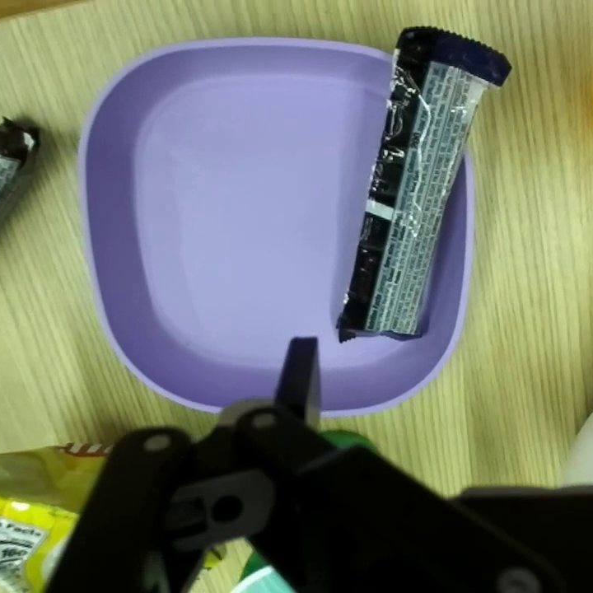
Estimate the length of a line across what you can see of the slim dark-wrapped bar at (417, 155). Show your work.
Actual span ≈ 15.2 cm
Opposite edges: (354, 336), (460, 36)
Span in pixels = √((460 - 354)² + (336 - 36)²) = 318 px
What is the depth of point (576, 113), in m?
0.295
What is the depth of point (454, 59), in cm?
23.8
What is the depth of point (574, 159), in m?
0.302
